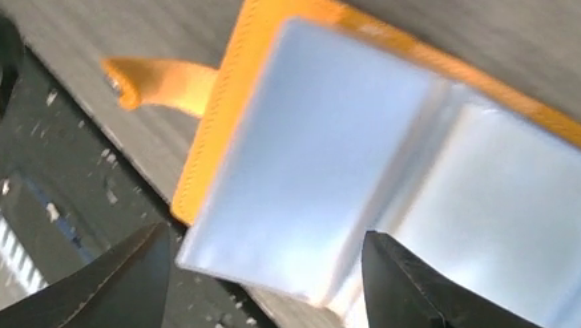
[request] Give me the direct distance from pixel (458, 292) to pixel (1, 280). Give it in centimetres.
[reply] Looks like 34.7 centimetres.
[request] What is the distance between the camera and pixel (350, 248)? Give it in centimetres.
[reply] Roughly 20.4 centimetres.
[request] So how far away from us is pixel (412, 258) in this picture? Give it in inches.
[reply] Maybe 4.7 inches.
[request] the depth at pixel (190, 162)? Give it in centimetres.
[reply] Approximately 22.6 centimetres.
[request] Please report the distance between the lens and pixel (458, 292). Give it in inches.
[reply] Roughly 3.9 inches from the viewpoint.
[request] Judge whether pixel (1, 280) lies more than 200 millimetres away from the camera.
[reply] yes
